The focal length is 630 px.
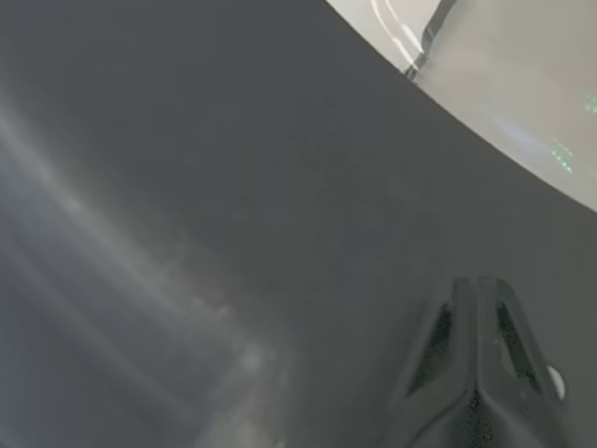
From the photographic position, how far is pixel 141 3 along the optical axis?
0.118 metres

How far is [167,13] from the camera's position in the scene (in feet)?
0.391

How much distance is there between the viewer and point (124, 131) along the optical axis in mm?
112

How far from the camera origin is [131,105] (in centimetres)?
11.3

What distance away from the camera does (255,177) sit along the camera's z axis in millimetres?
114

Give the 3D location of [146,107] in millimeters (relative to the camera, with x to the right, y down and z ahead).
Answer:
(-25, -20, 113)

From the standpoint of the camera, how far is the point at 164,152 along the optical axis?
113 mm

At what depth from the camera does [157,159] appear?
0.112 meters

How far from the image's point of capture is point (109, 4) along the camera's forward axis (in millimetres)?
117

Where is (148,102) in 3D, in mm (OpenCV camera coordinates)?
(-25, -21, 114)

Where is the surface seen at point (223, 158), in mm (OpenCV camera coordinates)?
(-12, -11, 114)

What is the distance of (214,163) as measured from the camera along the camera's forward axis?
4.46 inches
